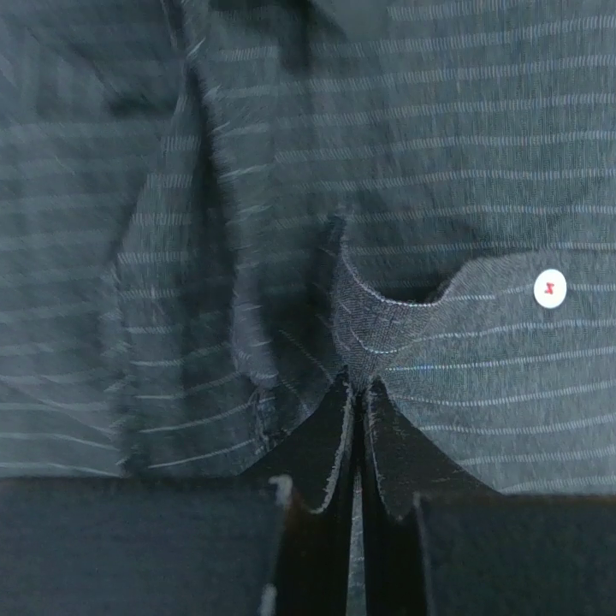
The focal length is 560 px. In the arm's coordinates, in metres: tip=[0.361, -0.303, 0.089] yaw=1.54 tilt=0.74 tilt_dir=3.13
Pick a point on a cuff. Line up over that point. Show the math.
Cuff: pixel (508, 328)
Where the gripper would land: (363, 353)
Error right in the picture ≈ 0.050 m
Error up in the picture ≈ 0.009 m
Picture right, in the arm's axes = (cos(yaw), sin(yaw)) = (cos(1.54), sin(1.54)) = (0.031, 1.000)
Picture up, in the arm's axes = (-sin(yaw), cos(yaw)) = (-1.000, 0.031)
Move = error right × picture right + error up × picture up = 0.050 × (0.031, 1.000) + 0.009 × (-1.000, 0.031) = (-0.007, 0.050) m
New position = tip + move = (0.361, -0.303) + (-0.007, 0.050) = (0.354, -0.253) m
Distance to move = √((-0.007)² + 0.050²) = 0.050 m
Lined up already (within 0.02 m)? 0.050 ≥ 0.02, so no
